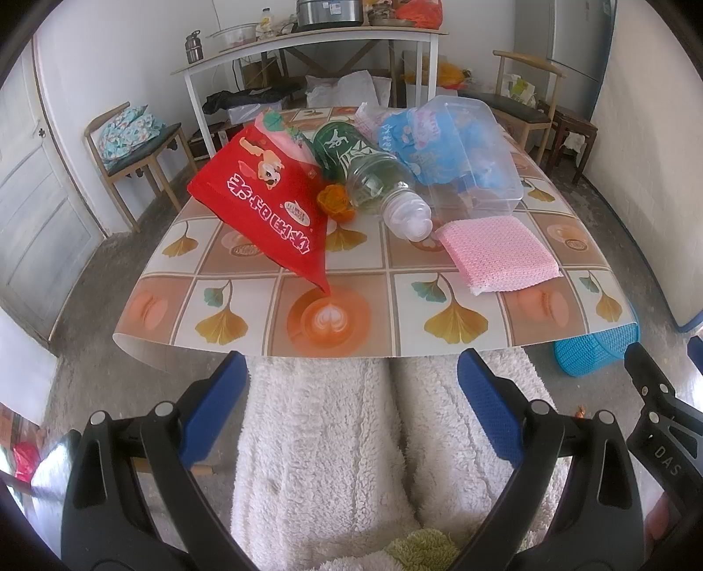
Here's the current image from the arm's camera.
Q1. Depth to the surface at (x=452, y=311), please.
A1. Approximately 21.0 cm.

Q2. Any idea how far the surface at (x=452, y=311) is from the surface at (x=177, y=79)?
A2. Approximately 213.3 cm.

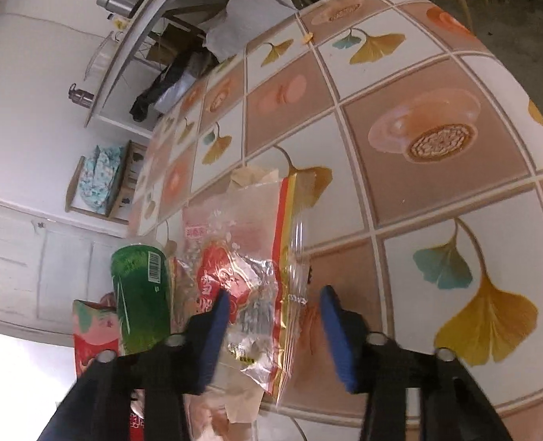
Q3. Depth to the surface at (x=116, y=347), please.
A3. Approximately 22.6 cm.

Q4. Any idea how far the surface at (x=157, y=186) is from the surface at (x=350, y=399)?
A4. Approximately 40.3 cm.

